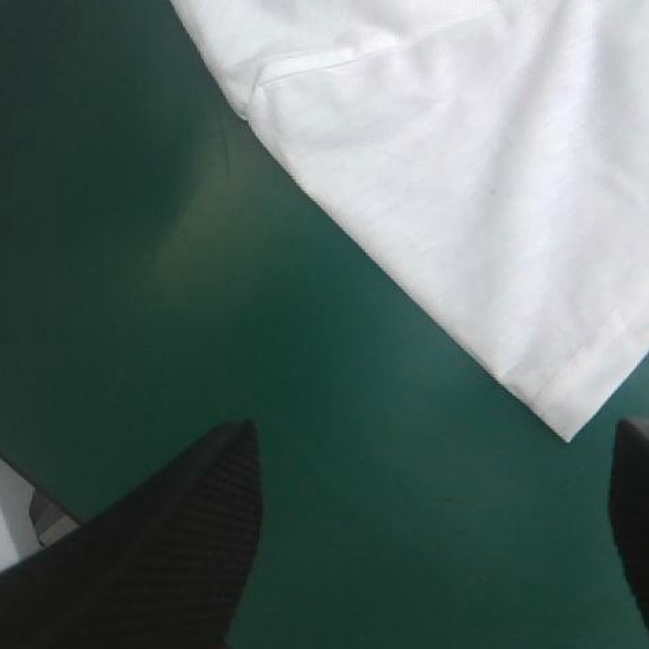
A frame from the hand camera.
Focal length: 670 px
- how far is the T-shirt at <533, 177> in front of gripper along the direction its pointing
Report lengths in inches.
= 6.8
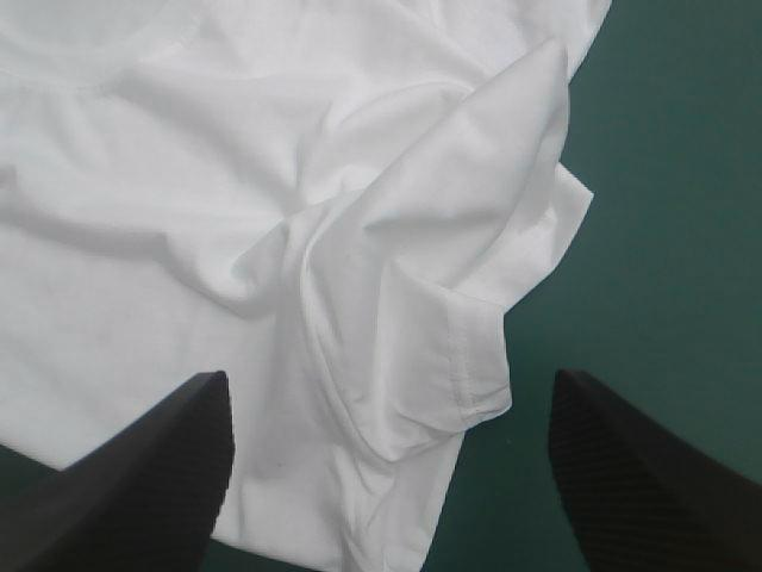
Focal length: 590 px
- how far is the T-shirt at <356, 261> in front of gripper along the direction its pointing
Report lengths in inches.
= 4.4
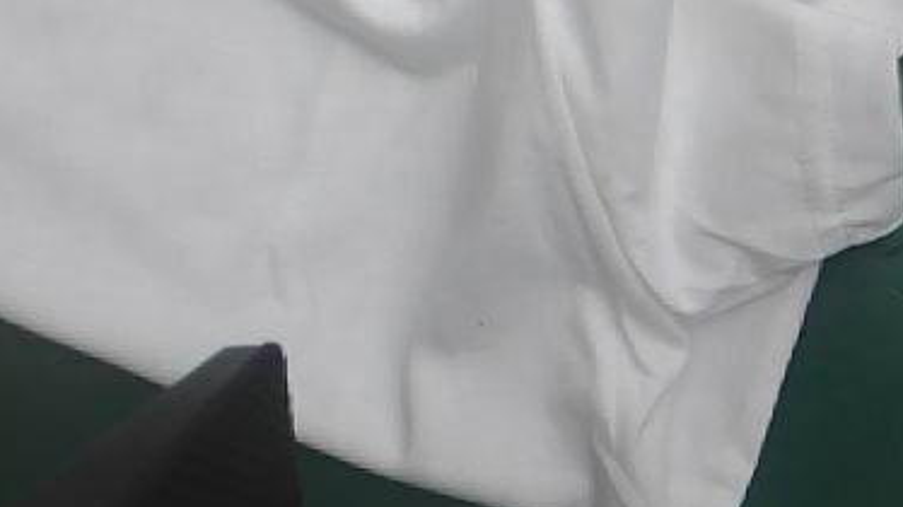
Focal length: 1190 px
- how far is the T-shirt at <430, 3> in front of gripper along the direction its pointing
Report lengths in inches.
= 7.9
